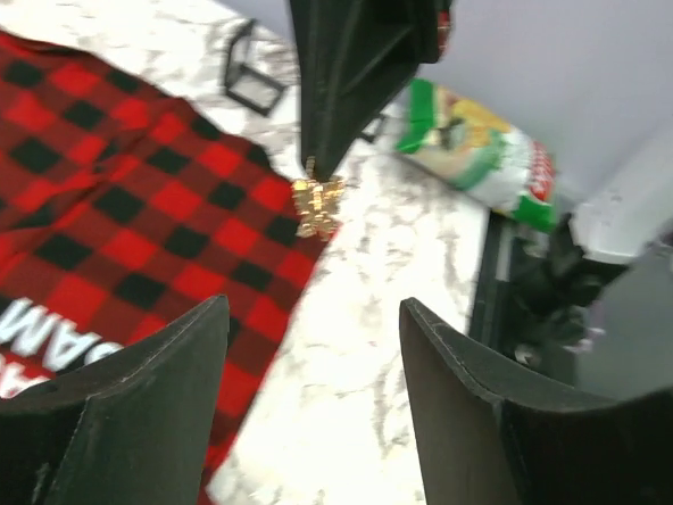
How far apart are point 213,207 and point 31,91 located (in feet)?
0.77

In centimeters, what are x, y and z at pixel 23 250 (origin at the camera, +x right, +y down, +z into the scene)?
(-27.2, -0.1, 38.0)

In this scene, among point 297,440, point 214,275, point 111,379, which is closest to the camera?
point 111,379

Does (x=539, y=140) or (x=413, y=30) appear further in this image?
(x=539, y=140)

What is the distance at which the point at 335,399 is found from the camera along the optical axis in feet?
1.43

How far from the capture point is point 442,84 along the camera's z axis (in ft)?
2.38

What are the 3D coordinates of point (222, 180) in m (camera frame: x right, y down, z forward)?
(-0.132, -0.083, 0.514)

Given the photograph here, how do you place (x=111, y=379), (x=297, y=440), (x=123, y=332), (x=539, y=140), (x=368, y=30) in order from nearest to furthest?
(x=111, y=379)
(x=368, y=30)
(x=123, y=332)
(x=297, y=440)
(x=539, y=140)

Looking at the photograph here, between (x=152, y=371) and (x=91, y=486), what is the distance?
24 mm

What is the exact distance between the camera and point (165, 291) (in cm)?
40.5

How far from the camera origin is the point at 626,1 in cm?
57.5

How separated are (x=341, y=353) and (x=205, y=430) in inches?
13.84

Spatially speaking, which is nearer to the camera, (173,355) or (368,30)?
(173,355)

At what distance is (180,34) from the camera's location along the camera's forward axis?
0.62 metres

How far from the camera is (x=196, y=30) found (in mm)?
637

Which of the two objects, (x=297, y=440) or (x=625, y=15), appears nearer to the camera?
(x=297, y=440)

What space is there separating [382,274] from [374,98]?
34.6cm

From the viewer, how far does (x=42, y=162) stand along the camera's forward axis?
17.39 inches

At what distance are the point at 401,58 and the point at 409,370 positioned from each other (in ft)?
0.50

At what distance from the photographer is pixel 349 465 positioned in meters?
0.41

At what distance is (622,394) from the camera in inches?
23.01

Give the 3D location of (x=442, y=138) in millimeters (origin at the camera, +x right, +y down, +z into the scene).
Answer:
(143, -154, 600)

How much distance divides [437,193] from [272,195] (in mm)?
254
